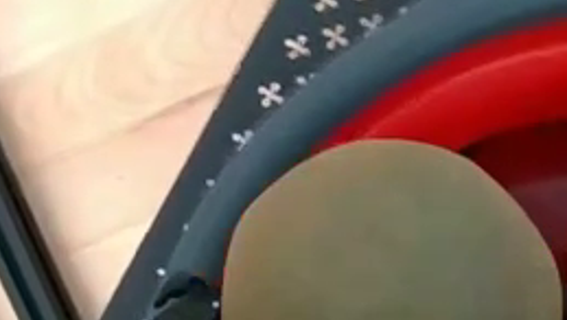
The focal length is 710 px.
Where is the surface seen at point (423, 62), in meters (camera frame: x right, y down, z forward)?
(0.026, -0.018, 0.130)

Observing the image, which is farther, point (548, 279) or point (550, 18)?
point (550, 18)

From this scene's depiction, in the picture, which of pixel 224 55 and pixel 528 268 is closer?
pixel 528 268

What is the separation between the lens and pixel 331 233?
0.082 m

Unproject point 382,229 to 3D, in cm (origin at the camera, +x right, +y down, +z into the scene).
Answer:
(1.1, 0.8, 8.1)

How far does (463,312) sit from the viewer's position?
0.077 metres

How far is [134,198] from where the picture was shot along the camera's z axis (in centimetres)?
36.4

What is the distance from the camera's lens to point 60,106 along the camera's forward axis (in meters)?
0.365

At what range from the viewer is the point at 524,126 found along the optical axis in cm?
16.7

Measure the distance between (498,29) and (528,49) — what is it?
2.0 cm

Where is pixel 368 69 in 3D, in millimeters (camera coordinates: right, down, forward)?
(15, -16, 125)

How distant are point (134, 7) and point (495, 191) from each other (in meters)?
0.297

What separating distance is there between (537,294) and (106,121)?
1.008 feet

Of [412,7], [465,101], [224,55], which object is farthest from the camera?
[224,55]

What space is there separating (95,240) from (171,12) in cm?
12.2

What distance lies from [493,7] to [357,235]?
0.060m

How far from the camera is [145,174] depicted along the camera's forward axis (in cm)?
36.3

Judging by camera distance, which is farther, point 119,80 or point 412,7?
point 119,80

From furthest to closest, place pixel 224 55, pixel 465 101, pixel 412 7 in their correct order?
pixel 224 55 → pixel 465 101 → pixel 412 7

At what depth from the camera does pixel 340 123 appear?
0.438ft

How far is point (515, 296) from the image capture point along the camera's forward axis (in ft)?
0.262

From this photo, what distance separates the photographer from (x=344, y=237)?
3.20 inches
